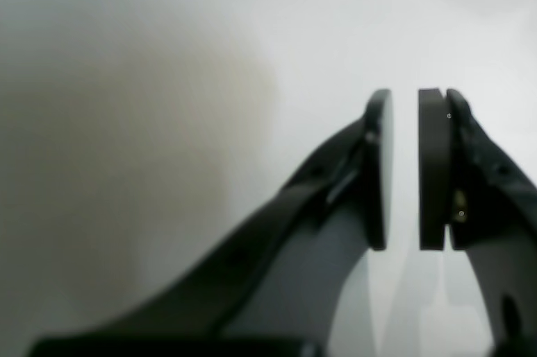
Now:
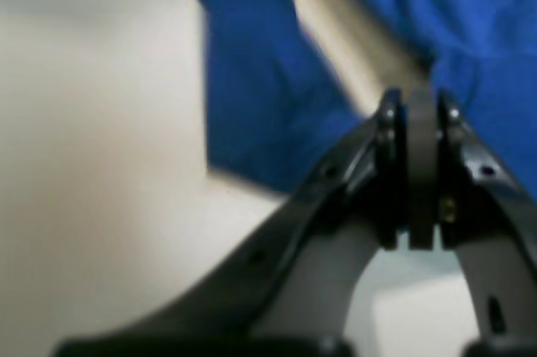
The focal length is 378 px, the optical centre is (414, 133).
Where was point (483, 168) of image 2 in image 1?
on the gripper
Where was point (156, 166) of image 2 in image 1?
out of view
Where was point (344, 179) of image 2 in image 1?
on the gripper
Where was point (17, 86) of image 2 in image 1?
out of view
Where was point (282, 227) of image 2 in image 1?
on the gripper
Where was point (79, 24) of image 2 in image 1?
out of view
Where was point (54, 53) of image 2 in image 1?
out of view
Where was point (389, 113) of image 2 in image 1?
on the gripper
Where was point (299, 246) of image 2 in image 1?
on the gripper
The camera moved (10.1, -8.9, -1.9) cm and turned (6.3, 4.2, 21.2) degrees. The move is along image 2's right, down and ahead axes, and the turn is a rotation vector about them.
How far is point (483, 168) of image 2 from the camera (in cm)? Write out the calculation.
In image 1: it moves with the camera, so can't triangulate
Depth: about 8.5 cm
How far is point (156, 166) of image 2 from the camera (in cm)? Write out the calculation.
In image 1: out of view, so can't triangulate
Depth: about 23.1 cm
